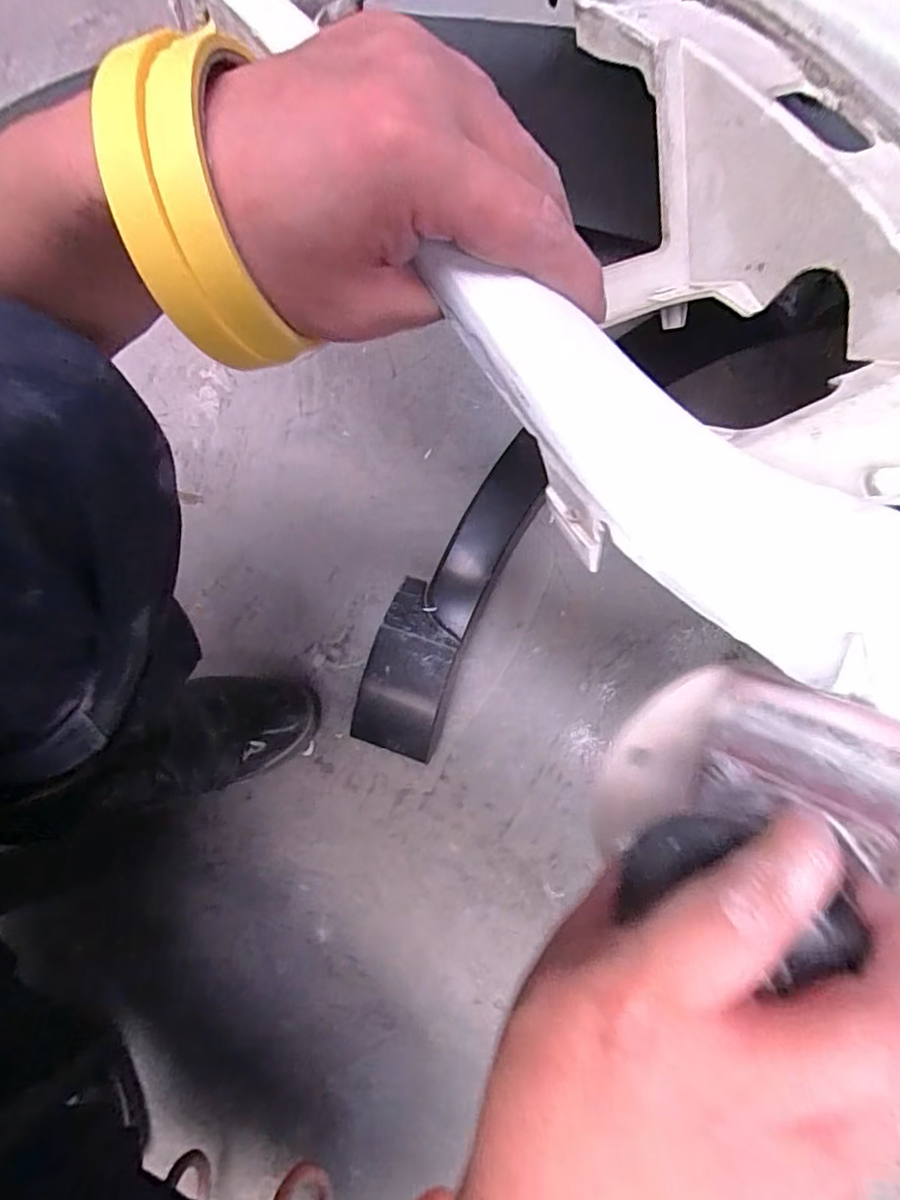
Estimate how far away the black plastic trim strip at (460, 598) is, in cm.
49.6
